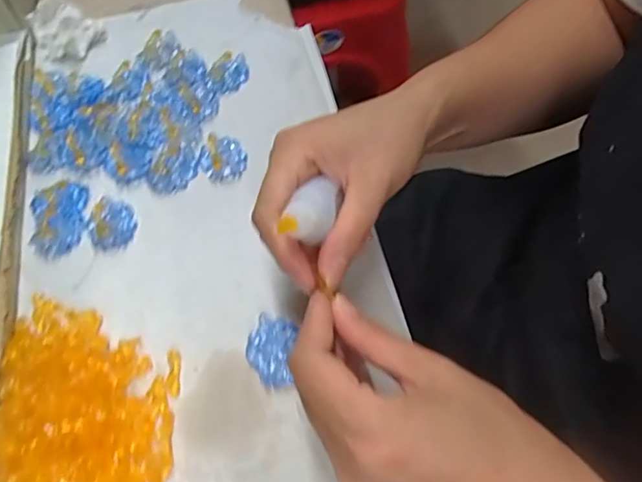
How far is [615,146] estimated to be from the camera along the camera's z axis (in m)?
0.265

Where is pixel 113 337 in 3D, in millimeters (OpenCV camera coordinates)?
(-117, 54, 267)

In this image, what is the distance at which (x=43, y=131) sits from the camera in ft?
1.112

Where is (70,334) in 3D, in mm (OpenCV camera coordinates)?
(-141, 53, 264)

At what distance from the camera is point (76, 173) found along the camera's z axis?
320 mm

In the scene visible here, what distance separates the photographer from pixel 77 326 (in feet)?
0.877

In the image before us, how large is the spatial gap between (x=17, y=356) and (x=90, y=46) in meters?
0.261

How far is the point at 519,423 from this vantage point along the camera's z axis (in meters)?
0.189

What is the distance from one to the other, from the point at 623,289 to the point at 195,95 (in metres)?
0.284

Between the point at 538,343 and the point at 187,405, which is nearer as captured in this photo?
the point at 187,405

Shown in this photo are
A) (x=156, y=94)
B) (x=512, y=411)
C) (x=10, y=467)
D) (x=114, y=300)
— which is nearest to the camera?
(x=512, y=411)

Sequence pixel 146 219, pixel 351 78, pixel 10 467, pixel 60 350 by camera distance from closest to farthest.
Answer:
pixel 10 467 → pixel 60 350 → pixel 146 219 → pixel 351 78

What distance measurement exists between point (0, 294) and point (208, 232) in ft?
0.408

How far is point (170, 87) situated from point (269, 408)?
24.4 cm

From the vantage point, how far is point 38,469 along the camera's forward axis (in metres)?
0.216

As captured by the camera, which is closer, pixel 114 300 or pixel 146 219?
pixel 114 300

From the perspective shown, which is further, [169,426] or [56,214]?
[56,214]

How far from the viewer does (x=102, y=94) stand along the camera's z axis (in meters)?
0.354

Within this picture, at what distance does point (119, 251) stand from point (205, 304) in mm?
67

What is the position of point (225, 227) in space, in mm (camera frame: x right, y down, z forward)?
(-61, -9, 308)

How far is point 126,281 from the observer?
0.287 m

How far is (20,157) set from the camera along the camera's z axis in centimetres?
31.6

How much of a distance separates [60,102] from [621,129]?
35.7 centimetres
